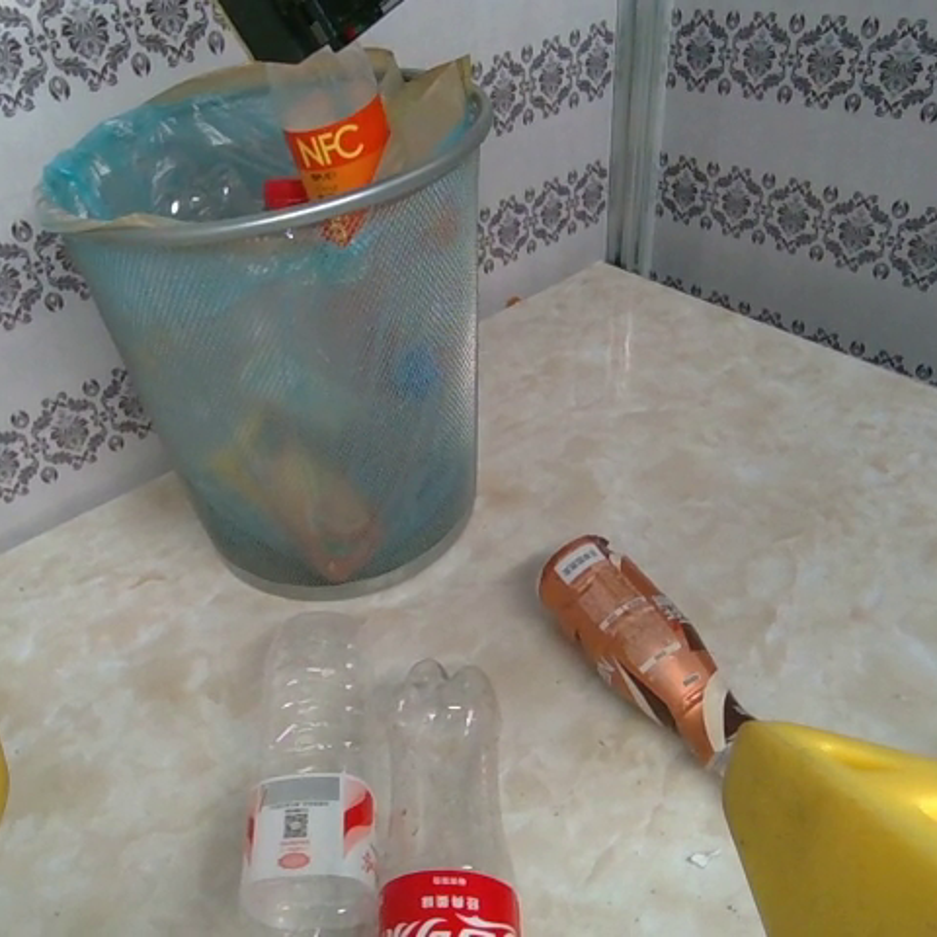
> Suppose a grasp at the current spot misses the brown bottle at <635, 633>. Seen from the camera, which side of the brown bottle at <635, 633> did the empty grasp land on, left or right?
Left
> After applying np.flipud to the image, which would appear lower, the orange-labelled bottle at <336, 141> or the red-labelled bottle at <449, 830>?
The orange-labelled bottle
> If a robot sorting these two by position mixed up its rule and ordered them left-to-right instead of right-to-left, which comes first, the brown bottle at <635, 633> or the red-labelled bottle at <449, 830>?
The red-labelled bottle
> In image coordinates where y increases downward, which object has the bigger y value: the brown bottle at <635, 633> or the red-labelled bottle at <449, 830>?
The red-labelled bottle
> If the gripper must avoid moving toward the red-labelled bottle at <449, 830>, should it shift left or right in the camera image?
Left
